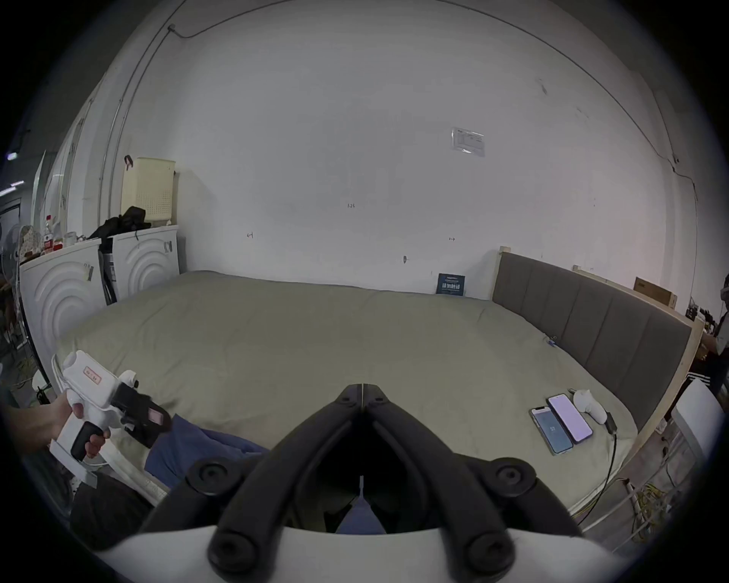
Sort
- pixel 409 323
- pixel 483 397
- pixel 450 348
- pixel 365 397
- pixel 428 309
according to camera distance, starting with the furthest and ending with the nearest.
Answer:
1. pixel 428 309
2. pixel 409 323
3. pixel 450 348
4. pixel 483 397
5. pixel 365 397

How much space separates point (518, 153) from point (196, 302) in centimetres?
200.8

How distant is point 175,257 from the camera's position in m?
1.121

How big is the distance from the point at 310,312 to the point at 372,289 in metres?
0.550

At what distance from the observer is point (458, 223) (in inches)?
45.83

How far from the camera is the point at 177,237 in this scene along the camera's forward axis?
3.990ft

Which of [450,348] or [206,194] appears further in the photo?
[206,194]

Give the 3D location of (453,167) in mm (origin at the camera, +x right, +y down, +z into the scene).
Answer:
(523, -734, 1069)

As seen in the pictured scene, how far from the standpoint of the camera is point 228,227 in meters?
1.203

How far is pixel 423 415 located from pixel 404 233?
1.009m

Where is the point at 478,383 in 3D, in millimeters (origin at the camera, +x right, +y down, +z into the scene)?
(290, 234, 471)

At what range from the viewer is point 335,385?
452 mm

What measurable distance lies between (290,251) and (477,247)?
3.762 ft

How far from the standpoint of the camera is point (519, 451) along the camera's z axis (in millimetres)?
268

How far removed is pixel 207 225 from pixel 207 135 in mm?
693

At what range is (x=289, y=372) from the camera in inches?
18.63

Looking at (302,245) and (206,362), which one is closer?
(206,362)

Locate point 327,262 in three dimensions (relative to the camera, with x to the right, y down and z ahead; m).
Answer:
(-0.218, -0.174, 1.251)

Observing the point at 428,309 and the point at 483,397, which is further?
the point at 428,309

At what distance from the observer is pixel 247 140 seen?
103.1 cm

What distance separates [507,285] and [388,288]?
695 mm

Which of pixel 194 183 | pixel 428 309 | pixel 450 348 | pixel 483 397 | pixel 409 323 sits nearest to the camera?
pixel 483 397

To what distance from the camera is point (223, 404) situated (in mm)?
332
